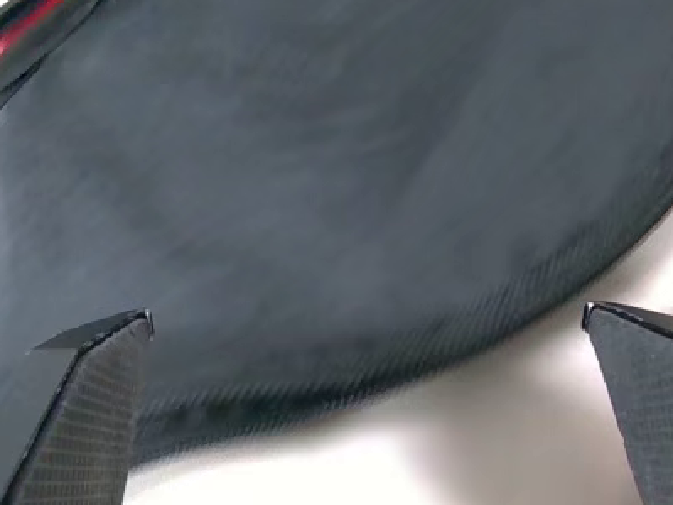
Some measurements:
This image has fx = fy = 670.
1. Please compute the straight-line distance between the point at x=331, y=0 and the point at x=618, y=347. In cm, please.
12.3
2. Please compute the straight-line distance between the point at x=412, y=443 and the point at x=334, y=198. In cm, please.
5.7
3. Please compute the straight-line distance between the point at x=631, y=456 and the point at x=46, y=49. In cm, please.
19.4
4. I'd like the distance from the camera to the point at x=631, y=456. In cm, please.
9.4
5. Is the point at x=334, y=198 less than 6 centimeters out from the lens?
No
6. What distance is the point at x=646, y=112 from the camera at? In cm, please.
13.7
